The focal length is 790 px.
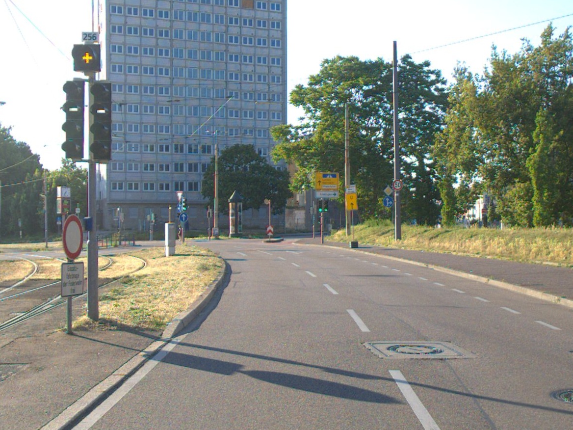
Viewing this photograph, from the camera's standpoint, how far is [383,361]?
29.4 feet

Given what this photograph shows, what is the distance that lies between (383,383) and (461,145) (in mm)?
44597

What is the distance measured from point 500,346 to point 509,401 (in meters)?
3.12

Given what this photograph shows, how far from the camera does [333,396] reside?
23.6ft

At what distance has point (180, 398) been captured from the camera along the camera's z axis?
280 inches

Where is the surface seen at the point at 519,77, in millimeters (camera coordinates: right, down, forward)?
(13755, -7748, 46539)

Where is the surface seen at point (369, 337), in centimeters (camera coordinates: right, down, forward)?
(113, 160, 1082)

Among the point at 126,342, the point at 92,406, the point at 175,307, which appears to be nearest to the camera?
the point at 92,406

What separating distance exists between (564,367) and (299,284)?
12.3 metres

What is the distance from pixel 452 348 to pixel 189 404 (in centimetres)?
429

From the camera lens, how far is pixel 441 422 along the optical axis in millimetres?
6293

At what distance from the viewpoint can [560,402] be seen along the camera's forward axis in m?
6.95

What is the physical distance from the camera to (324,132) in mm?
74957

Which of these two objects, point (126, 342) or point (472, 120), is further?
point (472, 120)

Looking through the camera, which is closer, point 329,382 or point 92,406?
point 92,406

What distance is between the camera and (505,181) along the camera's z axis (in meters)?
45.9

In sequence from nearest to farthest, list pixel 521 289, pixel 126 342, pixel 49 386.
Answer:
pixel 49 386 < pixel 126 342 < pixel 521 289

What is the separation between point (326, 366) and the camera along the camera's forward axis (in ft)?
28.5

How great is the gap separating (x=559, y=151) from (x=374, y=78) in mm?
32195

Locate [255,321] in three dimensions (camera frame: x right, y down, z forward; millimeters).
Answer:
(-486, 1624, 12653)

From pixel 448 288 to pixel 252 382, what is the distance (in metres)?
11.7

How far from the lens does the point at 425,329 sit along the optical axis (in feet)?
38.4

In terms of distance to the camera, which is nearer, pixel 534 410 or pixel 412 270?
pixel 534 410
